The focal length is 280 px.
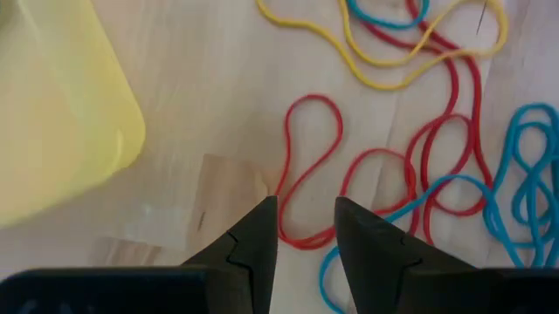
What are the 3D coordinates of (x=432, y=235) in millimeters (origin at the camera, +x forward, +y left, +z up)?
(148, -79, -40)

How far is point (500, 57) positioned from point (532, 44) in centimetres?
1.9

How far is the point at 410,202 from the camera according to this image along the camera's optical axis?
14.5 centimetres

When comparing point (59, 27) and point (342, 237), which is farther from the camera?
point (59, 27)

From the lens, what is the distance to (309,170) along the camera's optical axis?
139mm

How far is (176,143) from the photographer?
0.131 m

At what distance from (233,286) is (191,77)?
10.9 cm

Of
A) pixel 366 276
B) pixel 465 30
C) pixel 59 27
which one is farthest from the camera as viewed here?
pixel 465 30

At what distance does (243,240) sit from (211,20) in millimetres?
105

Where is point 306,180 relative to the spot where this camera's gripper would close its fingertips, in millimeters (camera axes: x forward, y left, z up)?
(29, -2, 9)

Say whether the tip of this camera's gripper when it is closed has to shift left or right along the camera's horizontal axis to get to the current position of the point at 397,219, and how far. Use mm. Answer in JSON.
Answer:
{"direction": "right", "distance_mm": 50}

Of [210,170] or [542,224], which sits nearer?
[210,170]

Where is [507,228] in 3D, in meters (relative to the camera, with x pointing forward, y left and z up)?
(0.153, -0.123, -0.038)

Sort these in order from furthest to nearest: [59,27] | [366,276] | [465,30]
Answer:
1. [465,30]
2. [59,27]
3. [366,276]

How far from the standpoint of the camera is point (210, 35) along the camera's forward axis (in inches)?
5.11

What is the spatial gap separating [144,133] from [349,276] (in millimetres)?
105

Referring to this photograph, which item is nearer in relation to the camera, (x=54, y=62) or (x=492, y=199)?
(x=54, y=62)

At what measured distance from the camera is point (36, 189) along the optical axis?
0.407ft

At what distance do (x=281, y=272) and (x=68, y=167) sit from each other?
4.33 inches

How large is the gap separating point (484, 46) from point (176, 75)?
0.508 feet

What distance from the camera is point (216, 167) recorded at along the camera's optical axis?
0.439 feet

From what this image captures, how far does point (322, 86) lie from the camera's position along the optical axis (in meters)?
0.137

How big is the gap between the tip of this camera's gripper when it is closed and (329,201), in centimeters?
3.4

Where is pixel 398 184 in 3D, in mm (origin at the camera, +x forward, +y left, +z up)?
(144, -60, -13)

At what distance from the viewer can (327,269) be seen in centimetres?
14.3

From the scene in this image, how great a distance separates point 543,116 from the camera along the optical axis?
0.495ft

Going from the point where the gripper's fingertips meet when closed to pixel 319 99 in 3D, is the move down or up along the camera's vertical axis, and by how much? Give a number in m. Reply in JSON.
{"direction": "up", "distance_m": 0.048}
